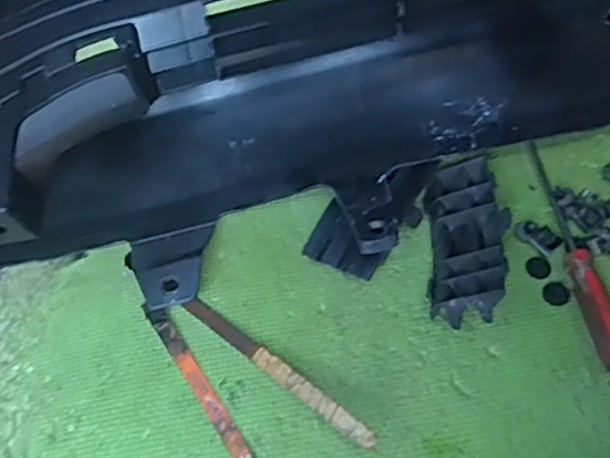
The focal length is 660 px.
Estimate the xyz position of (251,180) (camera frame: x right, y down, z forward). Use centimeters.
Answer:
(-4.4, -4.1, 55.1)

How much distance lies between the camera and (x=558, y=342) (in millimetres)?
494

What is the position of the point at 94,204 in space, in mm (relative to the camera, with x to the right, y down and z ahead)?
(-178, -22, 568)

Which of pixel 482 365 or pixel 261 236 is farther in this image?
pixel 261 236

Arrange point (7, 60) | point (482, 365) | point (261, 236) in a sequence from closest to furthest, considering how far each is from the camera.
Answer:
point (7, 60) → point (482, 365) → point (261, 236)

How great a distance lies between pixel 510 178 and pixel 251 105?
23.9cm

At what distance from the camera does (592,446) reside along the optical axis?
456 mm

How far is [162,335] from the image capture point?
19.27 inches

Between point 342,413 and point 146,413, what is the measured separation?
0.135 meters

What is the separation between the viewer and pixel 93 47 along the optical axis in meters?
0.442

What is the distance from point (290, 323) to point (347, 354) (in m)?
0.048

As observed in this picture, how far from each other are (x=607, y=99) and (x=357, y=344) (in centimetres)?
30.6

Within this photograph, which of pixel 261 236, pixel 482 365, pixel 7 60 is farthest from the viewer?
pixel 261 236

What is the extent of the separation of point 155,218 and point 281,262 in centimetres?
11.4

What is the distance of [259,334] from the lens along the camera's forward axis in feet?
1.609

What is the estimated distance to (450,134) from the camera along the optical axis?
557 mm

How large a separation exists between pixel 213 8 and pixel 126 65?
0.238 ft

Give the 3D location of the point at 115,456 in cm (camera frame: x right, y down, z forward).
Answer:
(-12.5, 15.1, 45.1)

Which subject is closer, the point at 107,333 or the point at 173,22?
the point at 173,22

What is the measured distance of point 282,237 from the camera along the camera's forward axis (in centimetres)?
53.6

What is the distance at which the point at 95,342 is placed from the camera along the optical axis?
499 mm

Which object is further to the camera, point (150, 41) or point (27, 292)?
point (27, 292)

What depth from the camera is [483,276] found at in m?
0.474
